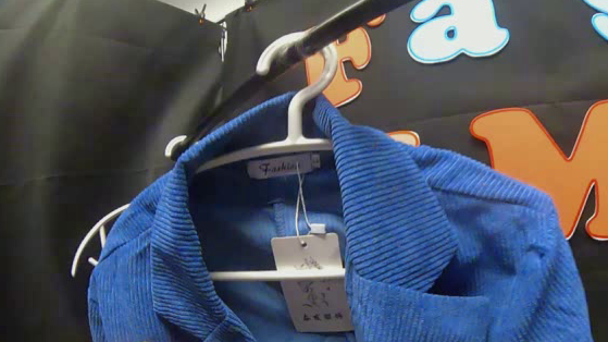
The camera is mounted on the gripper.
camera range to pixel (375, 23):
32 inches
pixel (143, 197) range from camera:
10 inches
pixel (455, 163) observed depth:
8 inches
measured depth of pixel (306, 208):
10 inches
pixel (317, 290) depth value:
10 inches
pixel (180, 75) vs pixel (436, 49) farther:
pixel (180, 75)
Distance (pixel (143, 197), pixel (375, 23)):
30 inches
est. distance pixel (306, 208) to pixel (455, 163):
4 inches
